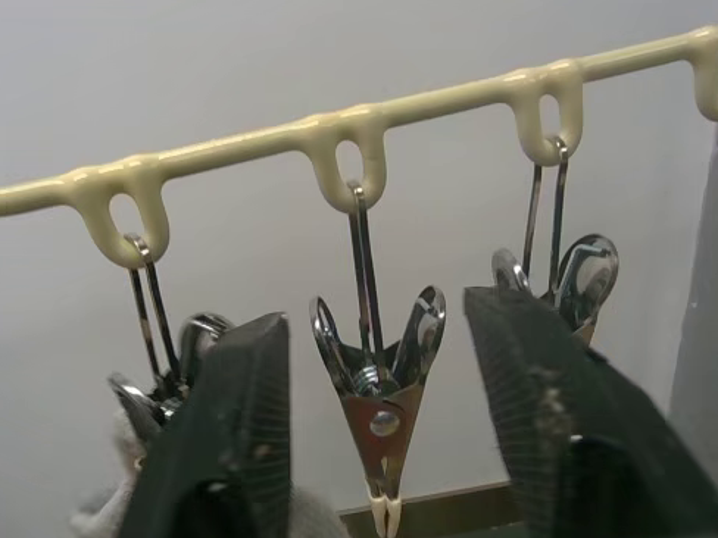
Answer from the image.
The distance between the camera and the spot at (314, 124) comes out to 7.2 inches.
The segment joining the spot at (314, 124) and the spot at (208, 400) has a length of 4.9 inches.
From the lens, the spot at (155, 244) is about 7.8 inches away.
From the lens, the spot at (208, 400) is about 3.0 inches away.
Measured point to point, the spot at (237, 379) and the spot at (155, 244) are 5.2 inches apart.
